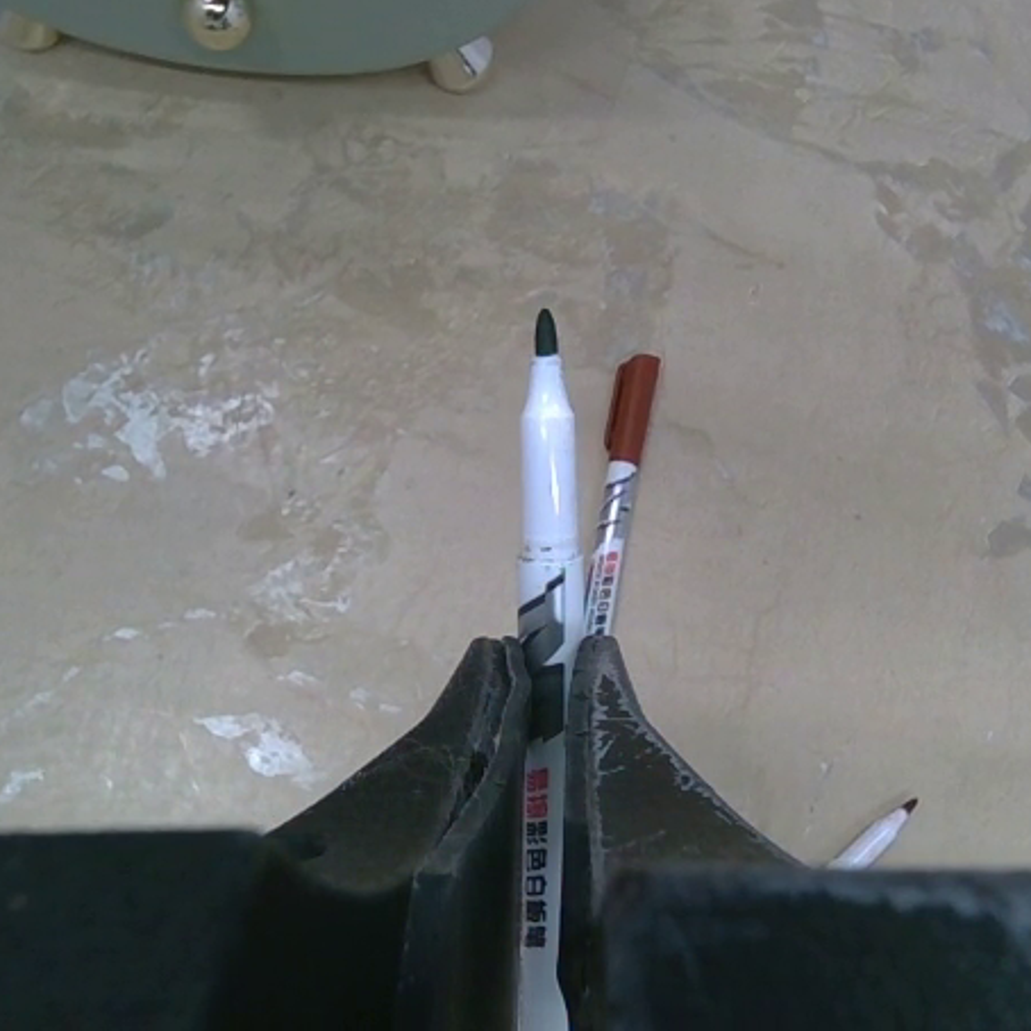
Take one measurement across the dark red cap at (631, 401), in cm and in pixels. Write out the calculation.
Real size: about 3.9 cm
Edges: (621, 459), (641, 354)
Apparent size = sqrt((641 - 621)^2 + (459 - 354)^2) = 107 px
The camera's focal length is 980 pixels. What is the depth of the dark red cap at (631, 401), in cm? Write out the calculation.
Depth = focal length * real size / apparent size = 980 * 3.9 / 107 = 35.7 cm
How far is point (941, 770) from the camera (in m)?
0.341
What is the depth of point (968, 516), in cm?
36.9
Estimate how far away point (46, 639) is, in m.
0.300
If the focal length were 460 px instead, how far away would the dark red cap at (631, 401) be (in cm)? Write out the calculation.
Depth = focal length * real size / apparent size = 460 * 3.9 / 107 = 16.8 cm
